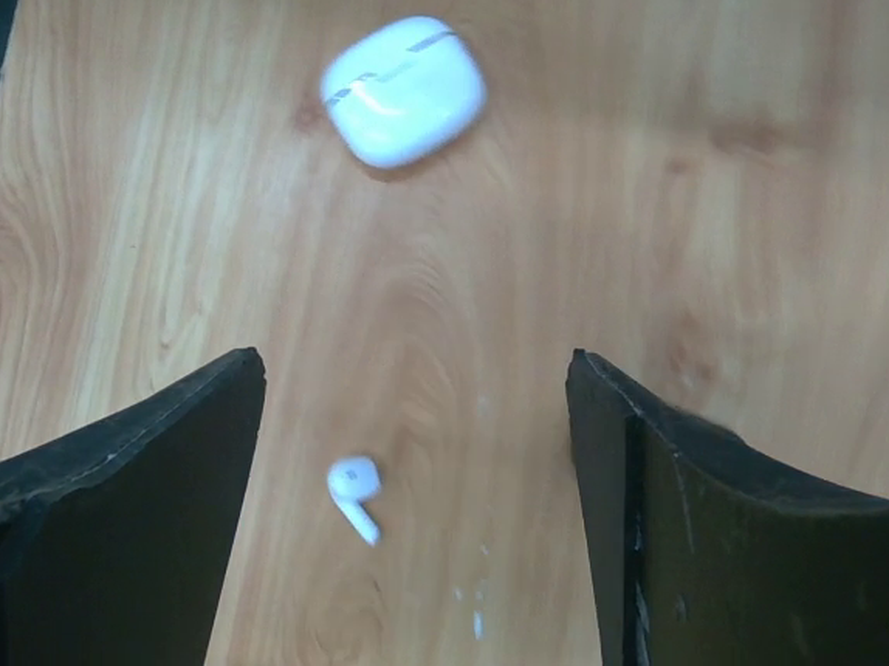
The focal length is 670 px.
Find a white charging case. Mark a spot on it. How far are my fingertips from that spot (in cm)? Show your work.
Where the fingertips would meet: at (406, 371), depth ≈ 14.9 cm
White charging case: at (400, 84), depth ≈ 22.9 cm
Ahead = object depth - fingertip depth = 22.9 - 14.9 = 8.0 cm
Right of the fingertips ≈ -0.5 cm
Down from the fingertips ≈ -8.9 cm
Distance = √(ahead² + right² + down²) = √(8.0² + (-0.5)² + (-8.9)²) = 12.0 cm
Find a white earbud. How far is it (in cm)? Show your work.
Position in the image: (350, 479)
Opposite edges: (353, 457), (353, 527)
Size in the image = 527 - 457 = 70 px
Real size ≈ 2.5 cm
Distance from the camera = focal length × real size / size in the image = 670 × 2.5 / 70 = 23.9 cm
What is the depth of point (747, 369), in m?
0.250
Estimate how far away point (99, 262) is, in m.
0.243
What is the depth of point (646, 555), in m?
0.091
